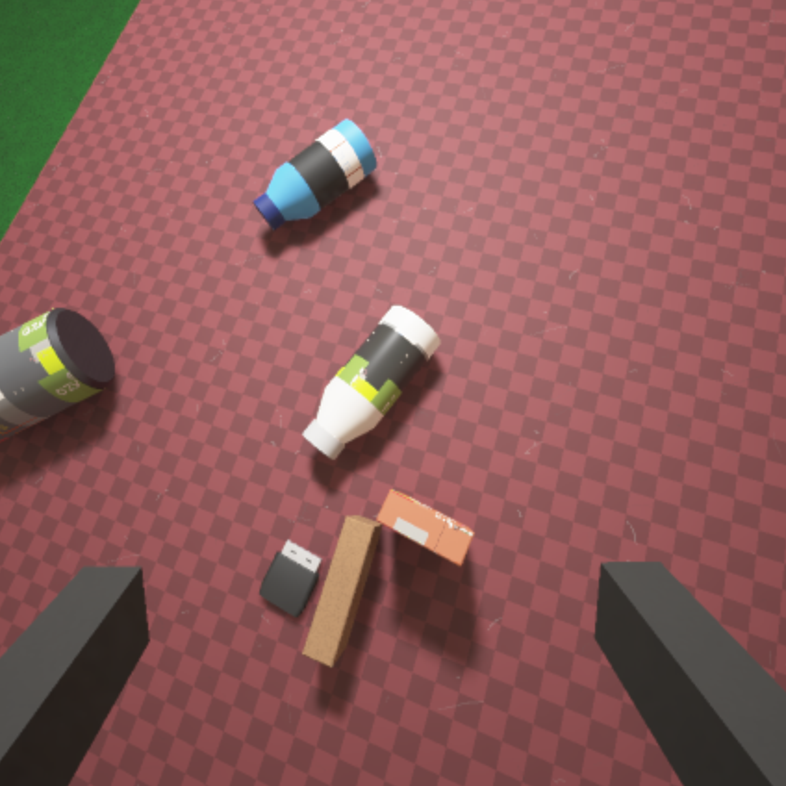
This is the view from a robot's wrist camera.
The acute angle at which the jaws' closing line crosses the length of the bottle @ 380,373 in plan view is 50°.
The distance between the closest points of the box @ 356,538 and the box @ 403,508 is 0.7 cm.
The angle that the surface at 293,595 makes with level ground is 2°.
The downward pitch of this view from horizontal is 76°.
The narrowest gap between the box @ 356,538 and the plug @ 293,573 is 1.2 cm.
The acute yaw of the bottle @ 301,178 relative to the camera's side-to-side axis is 38°.
